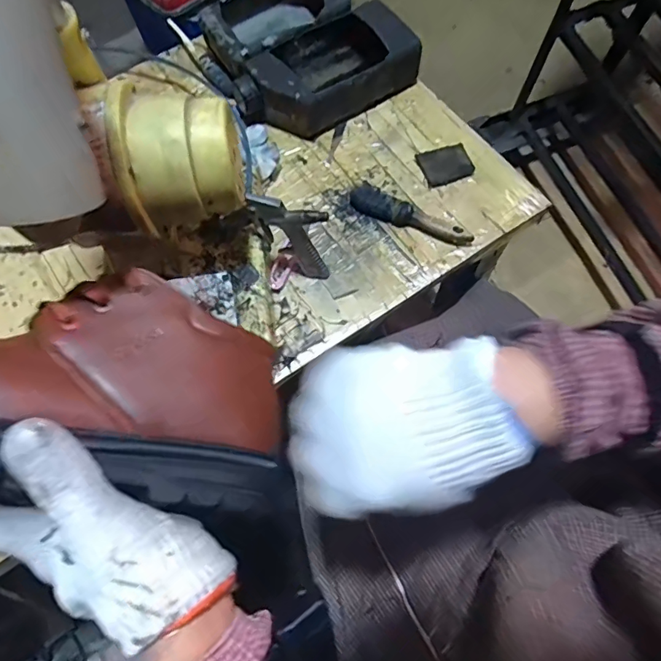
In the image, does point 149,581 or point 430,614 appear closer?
point 149,581

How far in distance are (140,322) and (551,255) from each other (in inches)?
44.34

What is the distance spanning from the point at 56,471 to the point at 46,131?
0.535ft

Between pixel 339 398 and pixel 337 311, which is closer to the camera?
pixel 339 398

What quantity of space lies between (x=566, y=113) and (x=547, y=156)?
5.60 inches

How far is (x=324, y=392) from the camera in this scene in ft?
0.88

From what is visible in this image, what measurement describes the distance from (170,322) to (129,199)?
0.391 ft

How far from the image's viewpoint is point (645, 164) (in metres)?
1.12

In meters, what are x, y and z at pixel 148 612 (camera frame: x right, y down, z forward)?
(-0.085, 0.131, 0.221)

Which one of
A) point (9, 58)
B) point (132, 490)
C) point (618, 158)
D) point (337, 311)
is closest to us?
point (9, 58)

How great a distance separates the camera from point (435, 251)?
1.779ft

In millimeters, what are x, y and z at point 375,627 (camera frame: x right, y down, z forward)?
(39, 256, 409)

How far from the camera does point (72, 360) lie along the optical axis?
27.3cm

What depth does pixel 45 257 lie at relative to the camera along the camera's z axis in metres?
0.56

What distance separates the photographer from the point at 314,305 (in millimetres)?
524

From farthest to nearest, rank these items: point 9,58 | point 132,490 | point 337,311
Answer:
point 337,311
point 132,490
point 9,58

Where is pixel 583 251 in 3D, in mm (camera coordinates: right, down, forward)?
(598, -186, 1122)

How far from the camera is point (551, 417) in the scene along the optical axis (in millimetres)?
236

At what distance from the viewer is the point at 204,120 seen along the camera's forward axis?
361mm

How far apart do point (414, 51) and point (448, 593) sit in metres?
0.59

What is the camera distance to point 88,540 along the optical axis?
0.22 metres

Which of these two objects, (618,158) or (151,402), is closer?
(151,402)

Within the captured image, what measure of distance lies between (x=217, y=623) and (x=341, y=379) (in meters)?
0.14
